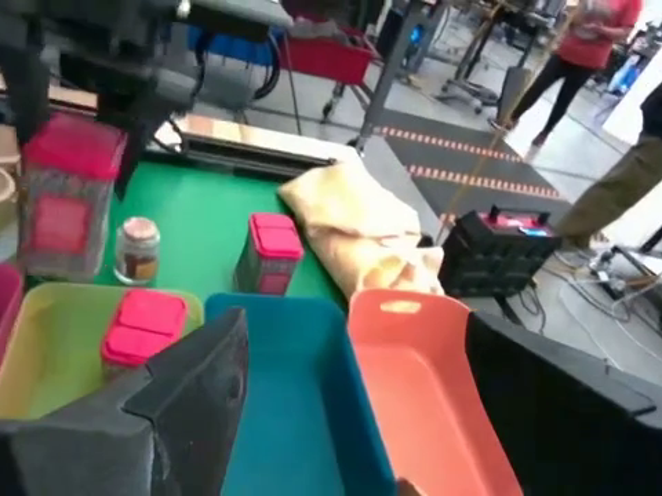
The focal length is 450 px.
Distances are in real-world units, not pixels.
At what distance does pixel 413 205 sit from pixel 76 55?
240.1cm

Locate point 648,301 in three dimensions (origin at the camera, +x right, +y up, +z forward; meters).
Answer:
(1.859, -0.311, 2.641)

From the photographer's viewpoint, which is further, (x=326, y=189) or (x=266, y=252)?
(x=326, y=189)

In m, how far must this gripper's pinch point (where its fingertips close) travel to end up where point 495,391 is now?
0.033

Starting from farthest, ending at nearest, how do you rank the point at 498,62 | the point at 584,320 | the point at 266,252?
1. the point at 498,62
2. the point at 584,320
3. the point at 266,252

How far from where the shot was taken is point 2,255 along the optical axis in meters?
0.340

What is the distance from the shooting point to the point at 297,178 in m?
0.650

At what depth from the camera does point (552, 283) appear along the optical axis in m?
2.479

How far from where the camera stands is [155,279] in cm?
45.7

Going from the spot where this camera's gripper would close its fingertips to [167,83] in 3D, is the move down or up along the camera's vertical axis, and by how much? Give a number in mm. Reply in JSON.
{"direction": "up", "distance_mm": 118}

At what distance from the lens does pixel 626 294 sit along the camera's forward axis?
2582 millimetres

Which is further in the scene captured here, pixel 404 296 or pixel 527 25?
pixel 527 25

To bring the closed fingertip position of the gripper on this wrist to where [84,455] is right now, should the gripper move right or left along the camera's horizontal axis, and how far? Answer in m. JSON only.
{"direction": "left", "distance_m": 0.032}

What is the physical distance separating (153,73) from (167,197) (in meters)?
0.326

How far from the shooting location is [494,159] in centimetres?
363.9

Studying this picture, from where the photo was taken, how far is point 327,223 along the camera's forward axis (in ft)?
1.831

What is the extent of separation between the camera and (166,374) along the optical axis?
70 mm

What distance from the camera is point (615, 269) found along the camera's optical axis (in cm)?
275.5

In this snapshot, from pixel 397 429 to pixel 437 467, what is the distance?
4.6 centimetres

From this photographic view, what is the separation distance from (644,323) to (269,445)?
2777 mm

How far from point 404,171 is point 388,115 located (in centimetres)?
94.9

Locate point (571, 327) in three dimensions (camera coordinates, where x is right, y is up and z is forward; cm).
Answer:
(118.6, -39.2, 222.2)

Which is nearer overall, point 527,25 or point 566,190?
point 566,190

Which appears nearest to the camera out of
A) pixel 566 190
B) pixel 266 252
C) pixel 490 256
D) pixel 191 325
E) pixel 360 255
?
pixel 191 325

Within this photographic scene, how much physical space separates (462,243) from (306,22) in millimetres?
1563

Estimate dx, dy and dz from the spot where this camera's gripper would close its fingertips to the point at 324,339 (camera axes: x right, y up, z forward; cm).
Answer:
(-1.4, -6.7, 31.1)

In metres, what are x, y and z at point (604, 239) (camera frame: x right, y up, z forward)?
(1.859, 0.061, 3.068)
